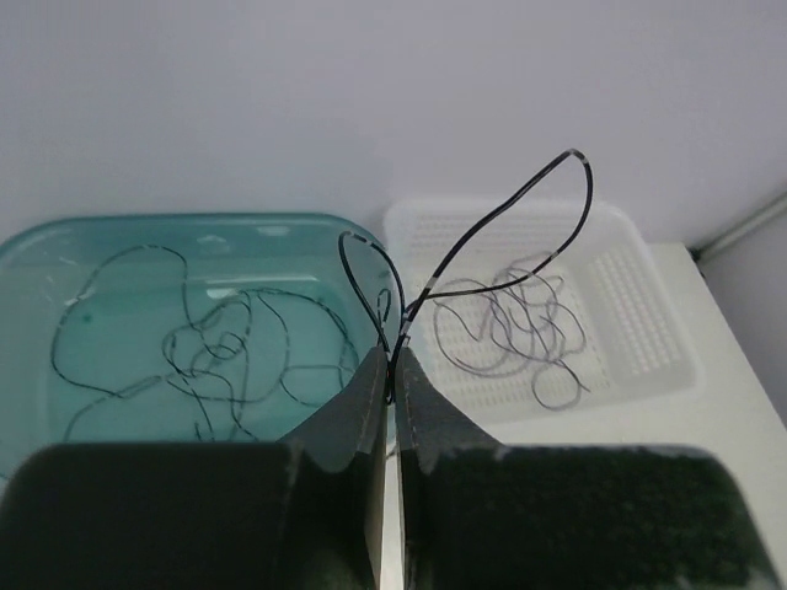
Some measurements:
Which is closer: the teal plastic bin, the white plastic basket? the teal plastic bin
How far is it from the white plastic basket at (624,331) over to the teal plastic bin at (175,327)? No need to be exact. I'd say 56 cm.
